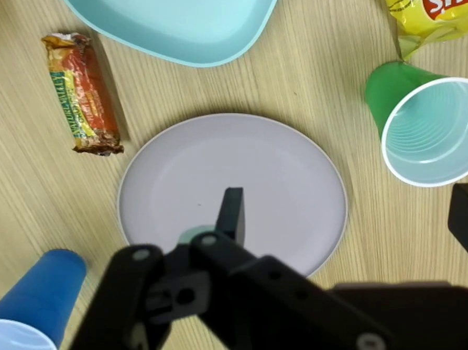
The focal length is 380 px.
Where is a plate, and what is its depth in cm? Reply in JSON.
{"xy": [224, 150], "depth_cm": 42.0}
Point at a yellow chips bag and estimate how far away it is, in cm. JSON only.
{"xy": [443, 3], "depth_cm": 33.4}
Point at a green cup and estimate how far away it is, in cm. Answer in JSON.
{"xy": [436, 111], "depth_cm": 36.7}
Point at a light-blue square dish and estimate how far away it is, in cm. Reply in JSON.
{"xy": [189, 17], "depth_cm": 35.7}
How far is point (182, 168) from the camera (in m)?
0.427
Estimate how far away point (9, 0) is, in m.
0.343
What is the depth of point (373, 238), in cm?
49.2
